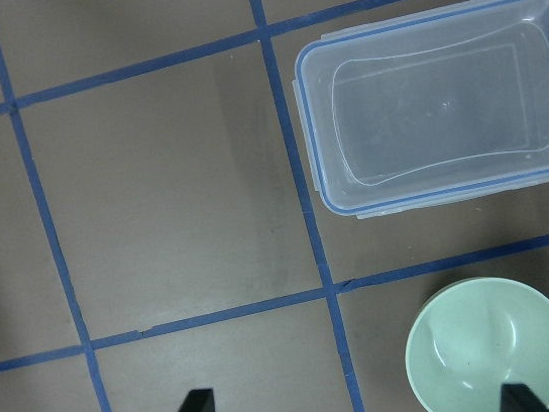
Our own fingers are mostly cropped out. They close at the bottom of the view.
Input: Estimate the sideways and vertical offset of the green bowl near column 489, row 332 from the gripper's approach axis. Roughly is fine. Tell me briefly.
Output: It's 14 cm right and 7 cm down.
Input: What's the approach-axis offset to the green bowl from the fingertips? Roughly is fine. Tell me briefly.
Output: About 27 cm.
